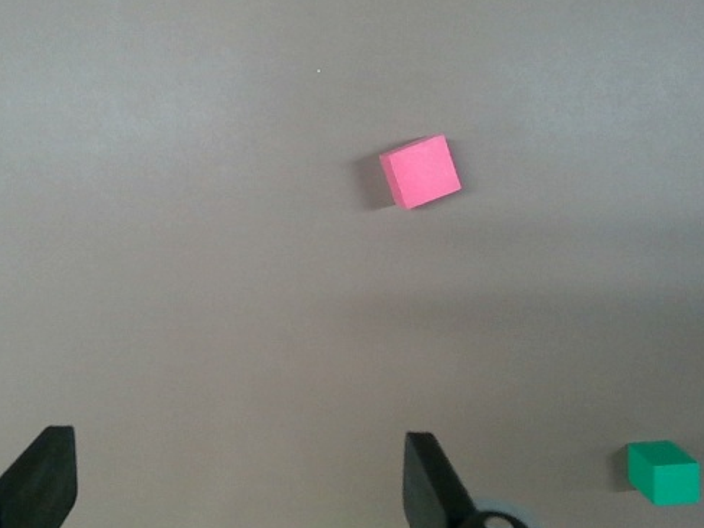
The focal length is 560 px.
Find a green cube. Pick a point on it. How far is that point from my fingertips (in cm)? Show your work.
Where the fingertips would meet: at (240, 462), depth ~ 16.4 cm
Green cube: at (664, 472), depth ~ 62.2 cm
Forward = object depth - fingertip depth = 62.2 - 16.4 = 45.8 cm
Right of the fingertips ~ 44.6 cm
Down from the fingertips ~ 18.6 cm
Total distance = sqrt(forward**2 + right**2 + down**2) = sqrt(45.8**2 + 44.6**2 + 18.6**2) = 66.6 cm
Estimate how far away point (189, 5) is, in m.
0.604
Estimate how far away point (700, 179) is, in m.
0.614
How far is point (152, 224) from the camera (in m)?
0.647
